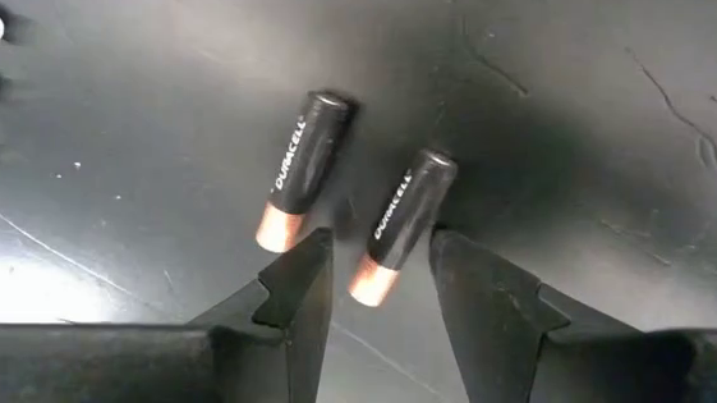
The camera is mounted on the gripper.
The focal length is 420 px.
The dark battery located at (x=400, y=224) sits 0.3 inches from the gripper's fingertips.
